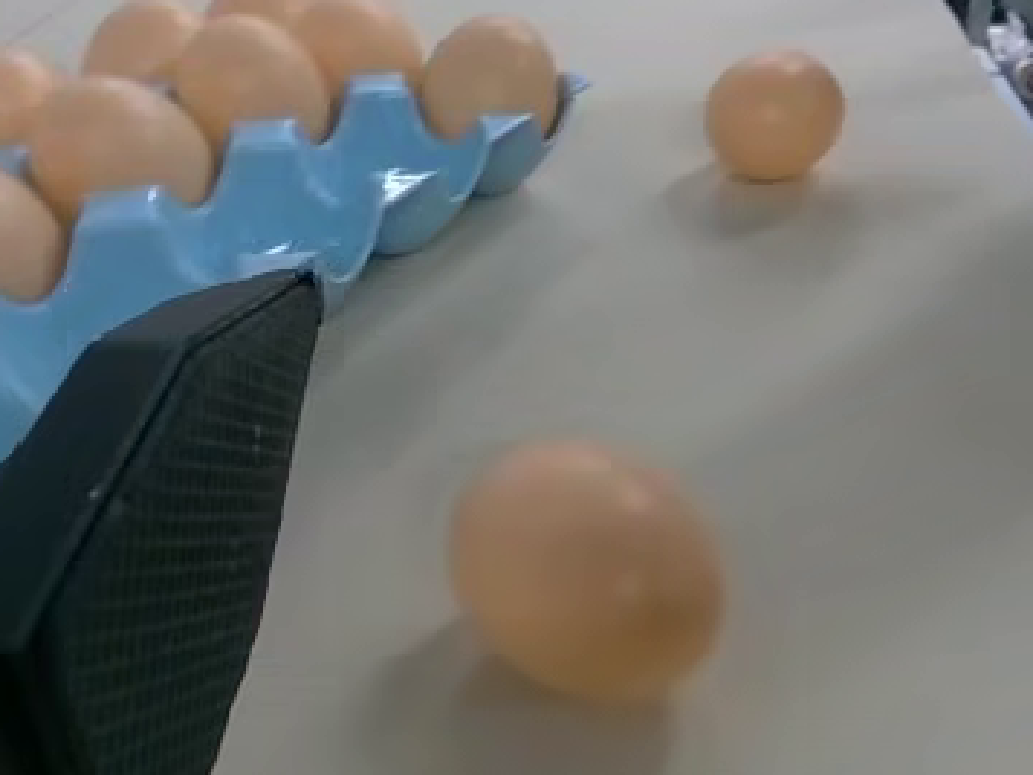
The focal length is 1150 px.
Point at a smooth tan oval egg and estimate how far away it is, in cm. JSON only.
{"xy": [585, 576], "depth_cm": 17.6}
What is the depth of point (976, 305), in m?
0.29
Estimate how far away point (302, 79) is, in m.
0.31
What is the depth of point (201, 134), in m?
0.28
